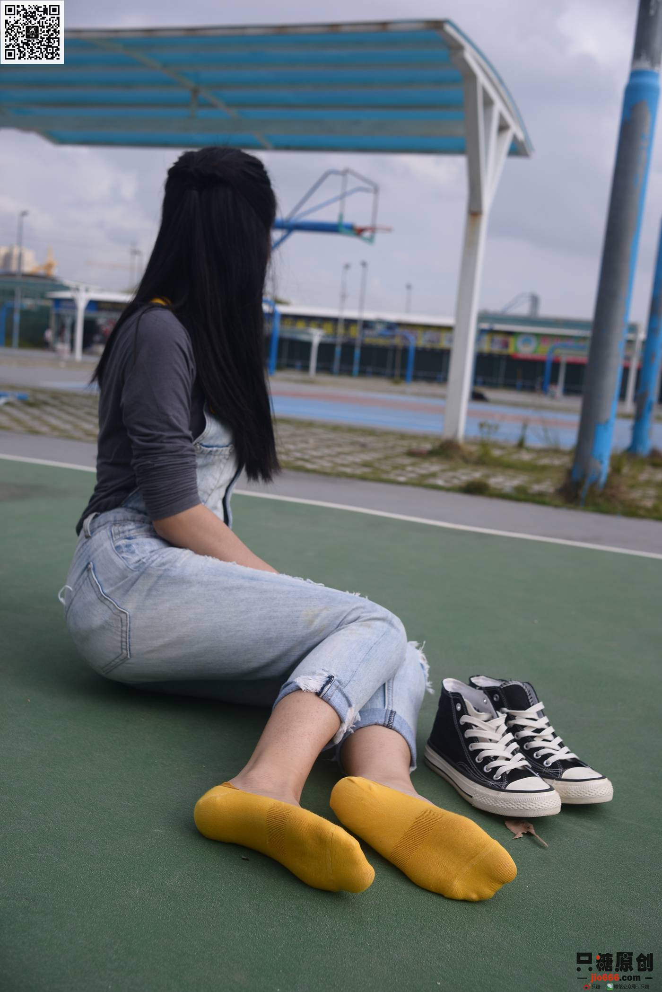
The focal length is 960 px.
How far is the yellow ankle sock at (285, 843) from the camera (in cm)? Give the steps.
Edge pixels: (200, 798), (374, 878)
Physical span across the line of sight: about 22.8 cm
Span in the image = sqrt((374 - 200)^2 + (878 - 798)^2) = 192 px
Distance from the camera = focal length * physical span / span in the image = 960 * 22.8 / 192 = 114.0 cm
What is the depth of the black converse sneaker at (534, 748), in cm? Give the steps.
Edge pixels: (489, 677), (593, 803)
Physical span across the line of sight: about 25.0 cm
Span in the image = sqrt((593 - 489)^2 + (803 - 677)^2) = 163 px
Distance from the camera = focal length * physical span / span in the image = 960 * 25.0 / 163 = 147.2 cm
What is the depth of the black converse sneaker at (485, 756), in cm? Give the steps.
Edge pixels: (444, 678), (556, 814)
Physical span across the line of sight: about 25.9 cm
Span in the image = sqrt((556 - 444)^2 + (814 - 678)^2) = 176 px
Distance from the camera = focal length * physical span / span in the image = 960 * 25.9 / 176 = 141.3 cm
